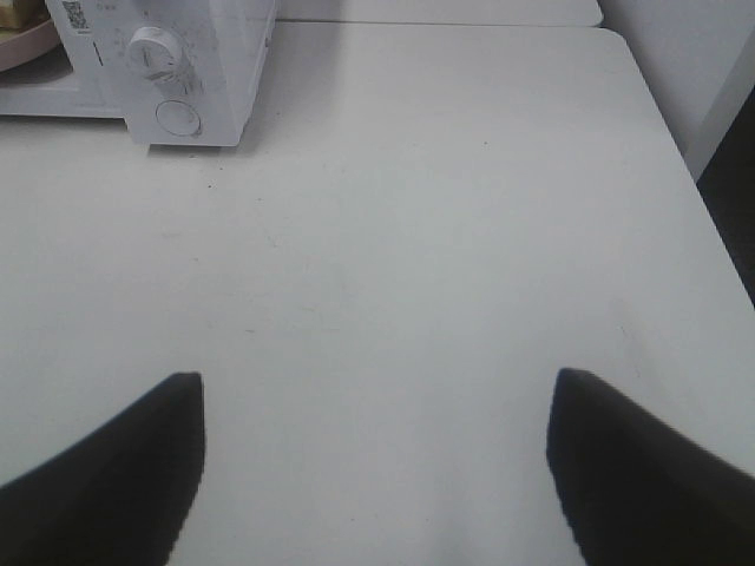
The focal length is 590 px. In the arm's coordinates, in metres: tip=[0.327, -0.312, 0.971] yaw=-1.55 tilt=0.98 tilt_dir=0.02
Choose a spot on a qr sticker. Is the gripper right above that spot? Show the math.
Qr sticker: at (77, 26)
Spot straight below the gripper: below the image
Error right in the image ≈ -0.213 m
Error up in the image ≈ 0.350 m
Image right, in the arm's axes = (cos(yaw), sin(yaw)) = (cos(-1.55), sin(-1.55)) = (0.021, -1.000)
Image up, in the arm's axes = (-sin(yaw), cos(yaw)) = (1.000, 0.021)
Move = error right · image right + error up · image up = -0.213 · (0.021, -1.000) + 0.350 · (1.000, 0.021) = (0.346, 0.220) m
Goal = tip + move = (0.327, -0.312) + (0.346, 0.220) = (0.673, -0.092) m
Length of the move = √(0.346² + 0.220²) = 0.410 m
Lined up (within 0.02 m)? 0.410 ≥ 0.02, so no
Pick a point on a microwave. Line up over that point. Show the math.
Microwave: at (171, 67)
Spot straight below the gripper: below the image
Error right in the image ≈ -0.145 m
Error up in the image ≈ 0.329 m
Image right, in the arm's axes = (cos(yaw), sin(yaw)) = (cos(-1.55), sin(-1.55)) = (0.021, -1.000)
Image up, in the arm's axes = (-sin(yaw), cos(yaw)) = (1.000, 0.021)
Move = error right · image right + error up · image up = -0.145 · (0.021, -1.000) + 0.329 · (1.000, 0.021) = (0.326, 0.152) m
Goal = tip + move = (0.327, -0.312) + (0.326, 0.152) = (0.653, -0.160) m
Length of the move = √(0.326² + 0.152²) = 0.360 m
Lined up to begin with (within 0.02 m)? 0.360 ≥ 0.02, so no
